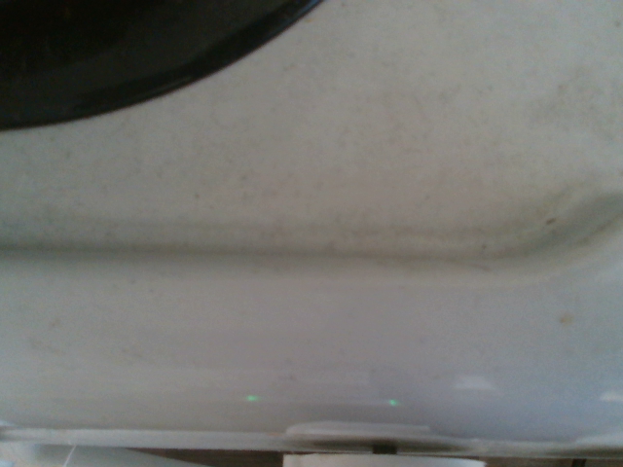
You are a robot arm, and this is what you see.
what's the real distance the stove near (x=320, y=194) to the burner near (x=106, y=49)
43 mm

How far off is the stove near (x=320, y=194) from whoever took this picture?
101 mm

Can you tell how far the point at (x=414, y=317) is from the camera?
89 mm

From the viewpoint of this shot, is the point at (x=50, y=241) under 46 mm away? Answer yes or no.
no

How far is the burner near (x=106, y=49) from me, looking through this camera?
99 mm

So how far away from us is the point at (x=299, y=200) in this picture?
101 mm

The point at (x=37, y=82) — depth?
99 mm

